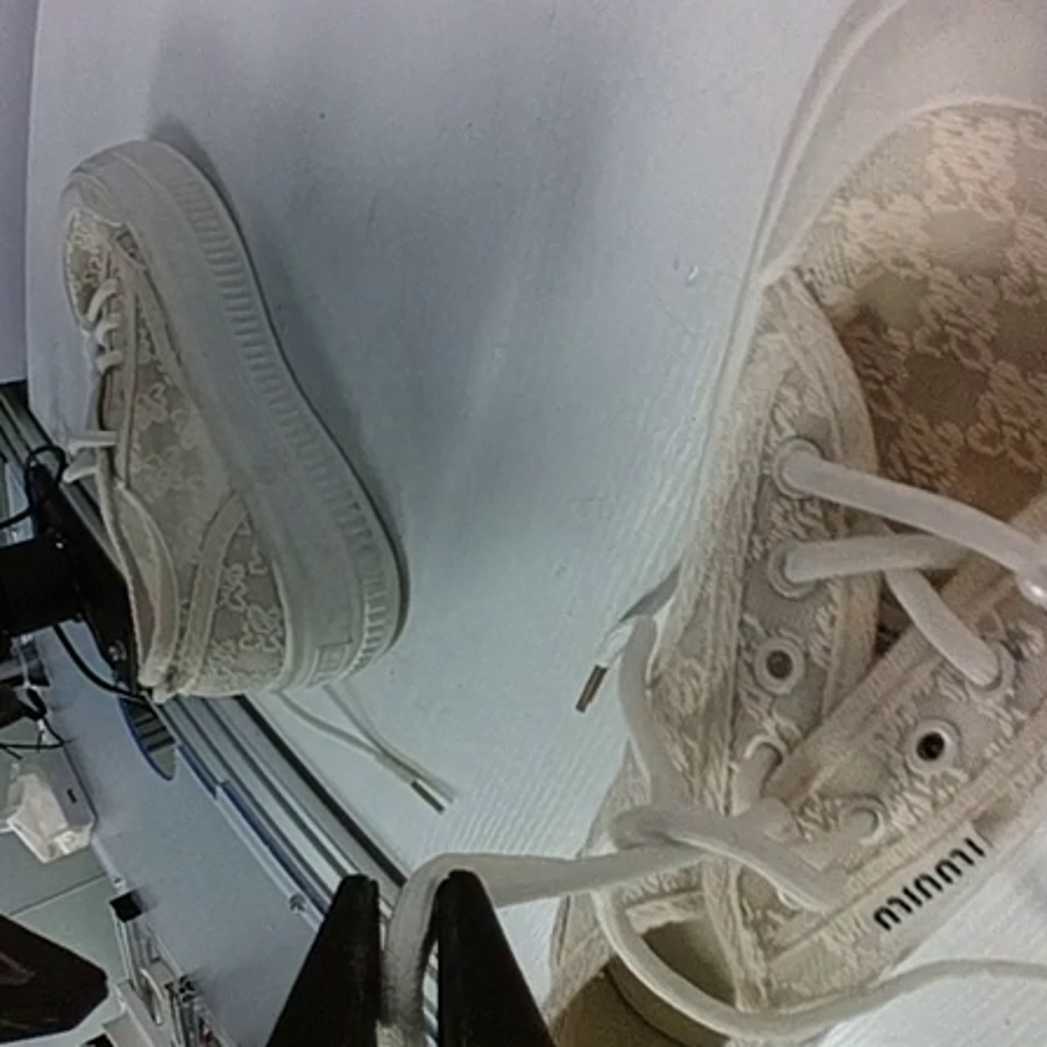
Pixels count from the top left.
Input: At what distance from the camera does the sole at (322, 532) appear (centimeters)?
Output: 26.7
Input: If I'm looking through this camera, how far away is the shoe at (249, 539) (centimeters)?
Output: 25.8
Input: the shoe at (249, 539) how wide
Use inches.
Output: 3.6
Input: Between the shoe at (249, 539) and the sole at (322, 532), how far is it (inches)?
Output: 1.0
